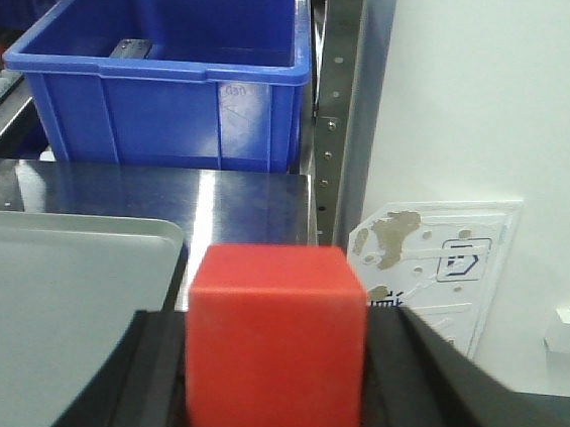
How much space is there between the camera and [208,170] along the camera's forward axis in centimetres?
63.3

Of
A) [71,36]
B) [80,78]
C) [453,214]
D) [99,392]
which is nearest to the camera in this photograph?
[99,392]

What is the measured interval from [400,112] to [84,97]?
0.475m

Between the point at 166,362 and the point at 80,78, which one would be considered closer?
the point at 166,362

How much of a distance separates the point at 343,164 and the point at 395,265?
0.265m

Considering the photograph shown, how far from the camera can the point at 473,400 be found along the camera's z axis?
7.7 cm

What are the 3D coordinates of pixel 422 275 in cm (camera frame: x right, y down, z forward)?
(26.3, 11.8, 97.2)

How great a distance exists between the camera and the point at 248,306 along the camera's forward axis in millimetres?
89

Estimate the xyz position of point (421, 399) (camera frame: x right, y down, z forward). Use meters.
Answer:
(0.023, 0.031, 0.086)

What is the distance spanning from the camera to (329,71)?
0.692m

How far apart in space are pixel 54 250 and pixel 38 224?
0.044 m

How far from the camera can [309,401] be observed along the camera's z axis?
0.309 feet

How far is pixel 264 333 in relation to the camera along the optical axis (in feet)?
0.297

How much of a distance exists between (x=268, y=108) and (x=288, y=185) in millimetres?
95

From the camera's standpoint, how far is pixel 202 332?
8.9 centimetres

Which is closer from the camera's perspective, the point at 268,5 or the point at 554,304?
the point at 268,5

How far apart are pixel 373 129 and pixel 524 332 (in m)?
0.603

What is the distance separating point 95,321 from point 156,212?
6.80 inches

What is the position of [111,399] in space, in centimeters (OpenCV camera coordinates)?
(-2.7, 2.9, 7.9)

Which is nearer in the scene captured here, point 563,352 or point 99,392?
point 99,392

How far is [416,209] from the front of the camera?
896 mm

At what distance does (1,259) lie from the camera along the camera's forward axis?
0.454m

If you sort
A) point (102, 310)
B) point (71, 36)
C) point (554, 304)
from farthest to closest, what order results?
1. point (554, 304)
2. point (71, 36)
3. point (102, 310)
